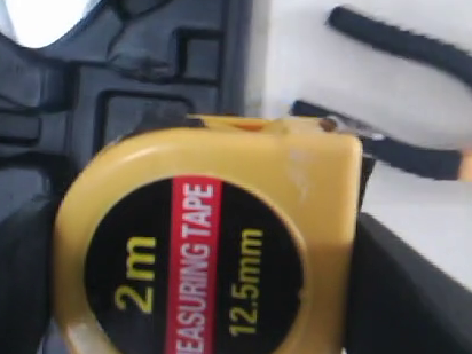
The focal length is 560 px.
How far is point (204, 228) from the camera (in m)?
0.103
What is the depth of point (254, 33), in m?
0.242
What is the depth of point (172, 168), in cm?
10.2
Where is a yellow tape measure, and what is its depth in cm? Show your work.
Position in the image: (203, 241)
Edge pixels: (54, 256), (348, 263)
Apparent span = √((348 - 54)² + (263 - 256)²) = 294 px
Physical span ≈ 5.6 cm
Depth = focal length × physical span / apparent span = 560 × 5.6 / 294 = 10.7 cm
